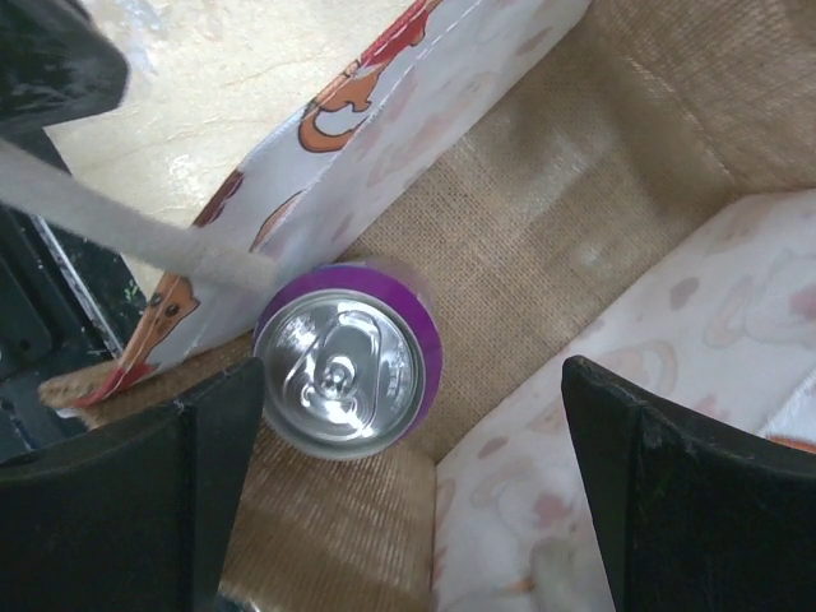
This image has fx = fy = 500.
Would you mind estimating how wide the purple beverage can at (347, 341) is?
1: 5.4 cm 2: 2.7 cm
Answer: 1
As seen in the photo, which lies farther from the camera: the purple beverage can at (347, 341) or the canvas bag at (667, 111)?
1: the canvas bag 2: the purple beverage can
Answer: 1
Estimate the distance that separates the purple beverage can at (347, 341) and the canvas bag at (667, 111).
1: 10.6 cm 2: 5.5 cm 3: 20.4 cm
Answer: 3
